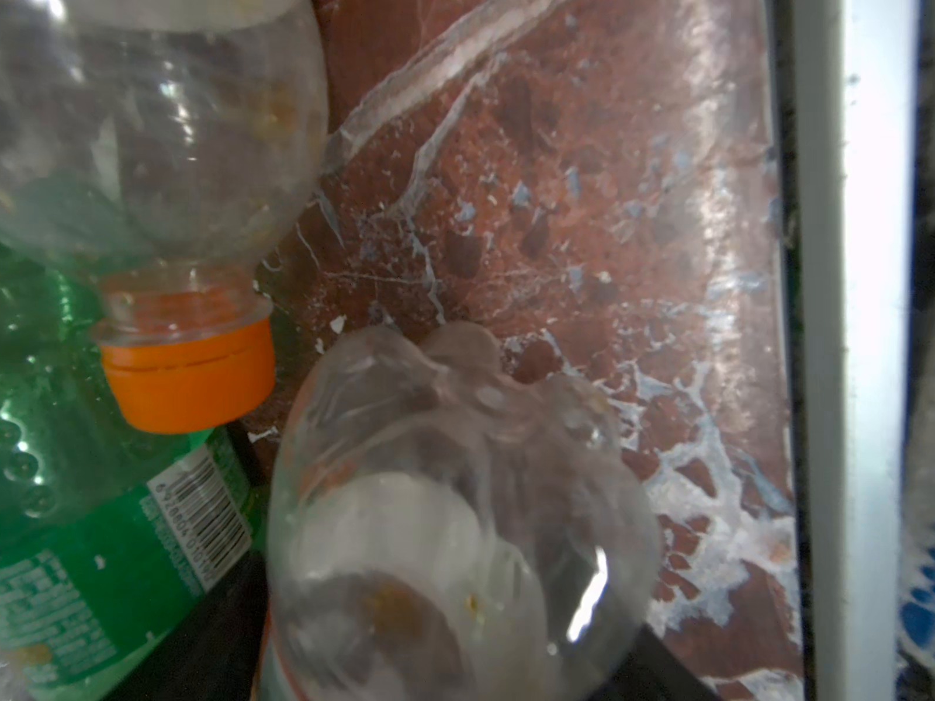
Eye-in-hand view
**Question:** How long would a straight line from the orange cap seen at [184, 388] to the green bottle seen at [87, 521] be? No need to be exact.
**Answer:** Around 4 cm.

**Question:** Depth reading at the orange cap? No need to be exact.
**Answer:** Around 7 cm.

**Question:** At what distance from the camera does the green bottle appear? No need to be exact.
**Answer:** Around 9 cm.

